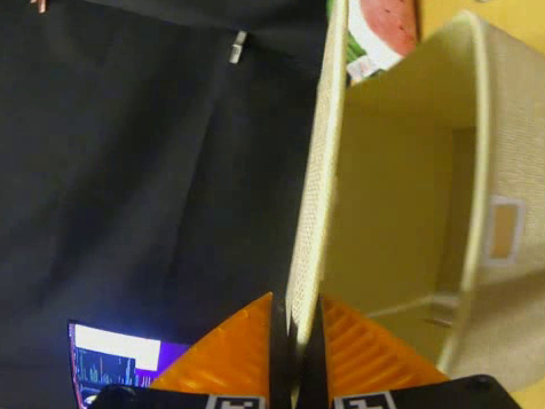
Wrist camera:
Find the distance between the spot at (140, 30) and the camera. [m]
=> 1.029 m
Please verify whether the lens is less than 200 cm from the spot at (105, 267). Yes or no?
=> yes
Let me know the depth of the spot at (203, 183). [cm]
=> 110.3 cm
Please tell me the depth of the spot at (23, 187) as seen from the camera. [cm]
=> 98.5 cm
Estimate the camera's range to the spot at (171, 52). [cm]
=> 105.3 cm
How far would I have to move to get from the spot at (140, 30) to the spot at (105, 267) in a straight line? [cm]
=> 85.4 cm
